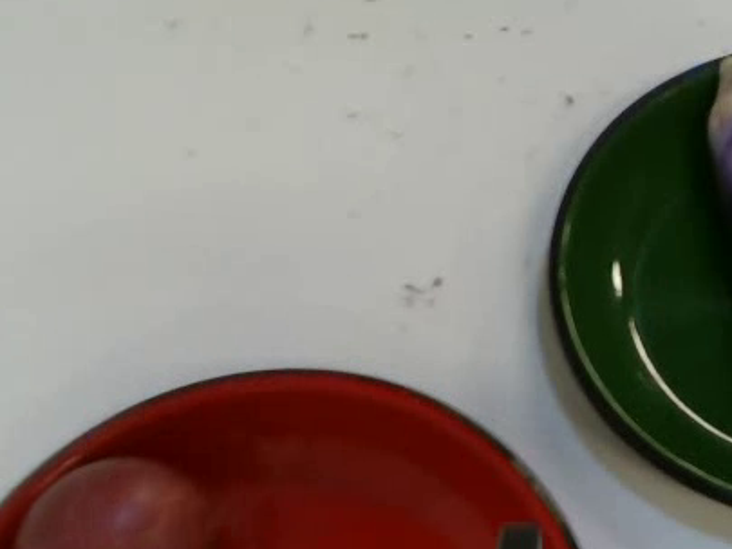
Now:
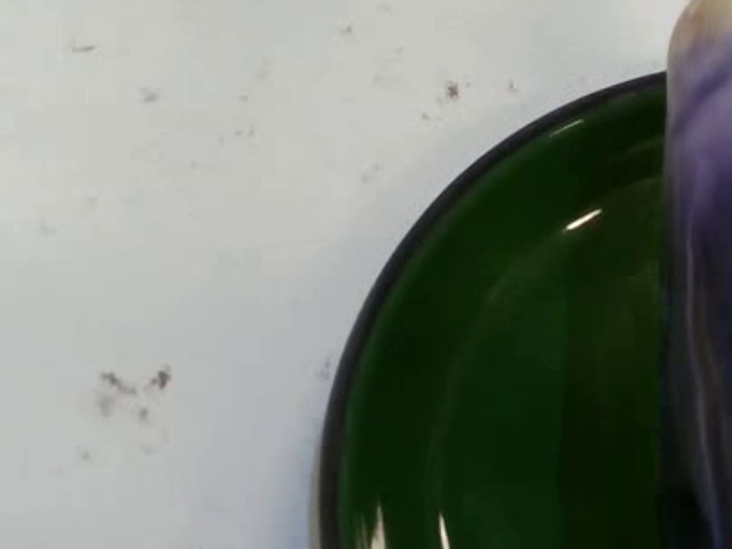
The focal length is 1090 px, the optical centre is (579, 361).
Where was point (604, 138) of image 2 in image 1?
[672, 103]
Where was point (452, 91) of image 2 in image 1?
[569, 101]
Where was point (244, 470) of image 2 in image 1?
[495, 327]
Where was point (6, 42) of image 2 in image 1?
[299, 117]
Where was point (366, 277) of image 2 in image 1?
[541, 213]
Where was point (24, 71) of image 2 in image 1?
[314, 131]
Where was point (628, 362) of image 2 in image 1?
[709, 233]
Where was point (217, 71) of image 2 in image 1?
[428, 113]
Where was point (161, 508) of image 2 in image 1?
[453, 354]
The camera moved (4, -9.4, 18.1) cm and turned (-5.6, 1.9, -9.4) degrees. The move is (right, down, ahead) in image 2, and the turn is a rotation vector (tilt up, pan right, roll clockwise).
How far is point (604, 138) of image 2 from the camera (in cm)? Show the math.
Match in image 1: (672, 103)
Lens distortion: small
With the camera's turn undone = (672, 103) rotated by (5.6, -1.9, 9.4) degrees = (689, 5)
Disparity in y = 5 - 138 = -133 px
Pixels from centre = 5 - 361 = -356 px
Depth = (focal length * move down - pixels from centre * move ahead) / disparity = (1090 * (-9.4) - (-356) * 18.1) / (-133) = (-10246 - (-6443.6)) / (-133) = -3802.4 / (-133) = 28.6 cm
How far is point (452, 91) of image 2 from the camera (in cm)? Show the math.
Match in image 1: (569, 101)
Lens distortion: small
With the camera's turn undone = (569, 101) rotated by (5.6, -1.9, 9.4) degrees = (585, -15)
Disparity in x = 585 - 452 = 133 px
Pixels from centre = 585 - 579 = 6 px
Depth = (focal length * move right - pixels from centre * move ahead) / disparity = (1090 * 4 - 6 * 18.1) / 133 = (4360 - 108.6) / 133 = 4251.4 / 133 = 32.0 cm
